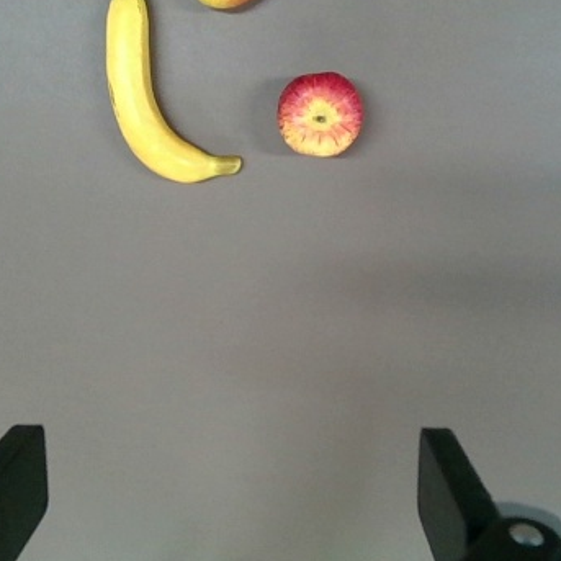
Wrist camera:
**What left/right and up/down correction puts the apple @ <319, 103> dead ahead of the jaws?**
Right: 0.050 m, then up: 0.128 m.

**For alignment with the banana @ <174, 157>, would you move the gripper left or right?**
Left.

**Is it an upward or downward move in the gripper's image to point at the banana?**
Up.

